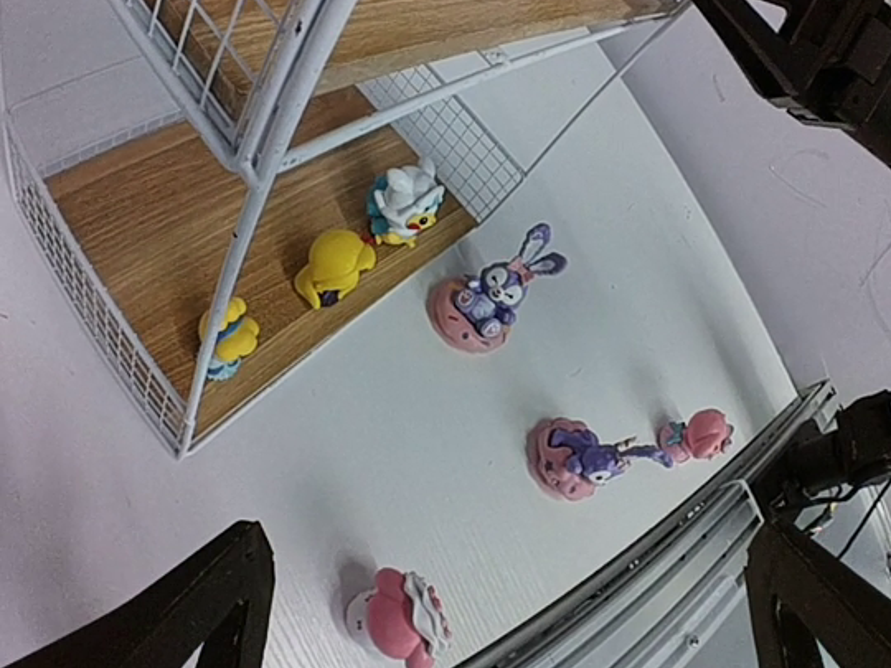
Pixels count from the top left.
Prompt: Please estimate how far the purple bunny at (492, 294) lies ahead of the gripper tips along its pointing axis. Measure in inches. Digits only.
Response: 12

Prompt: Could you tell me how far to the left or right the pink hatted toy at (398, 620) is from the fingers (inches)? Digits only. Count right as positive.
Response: -2

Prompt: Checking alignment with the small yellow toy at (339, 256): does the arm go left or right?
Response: left

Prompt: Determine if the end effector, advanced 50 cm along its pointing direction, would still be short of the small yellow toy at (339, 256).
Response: no

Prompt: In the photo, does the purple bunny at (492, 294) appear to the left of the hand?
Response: yes

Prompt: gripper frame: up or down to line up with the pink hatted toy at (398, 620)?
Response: down

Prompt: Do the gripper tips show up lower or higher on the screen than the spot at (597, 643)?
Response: higher

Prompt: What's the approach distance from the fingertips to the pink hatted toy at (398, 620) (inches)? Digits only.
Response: 3

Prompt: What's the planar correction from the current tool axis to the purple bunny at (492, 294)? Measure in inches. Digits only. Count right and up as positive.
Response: -1, -4

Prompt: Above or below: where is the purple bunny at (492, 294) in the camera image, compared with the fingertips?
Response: above

